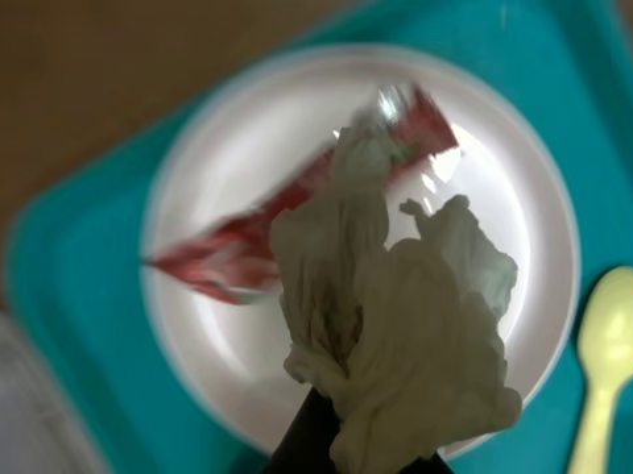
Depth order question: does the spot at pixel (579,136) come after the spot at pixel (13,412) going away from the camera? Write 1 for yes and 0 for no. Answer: 0
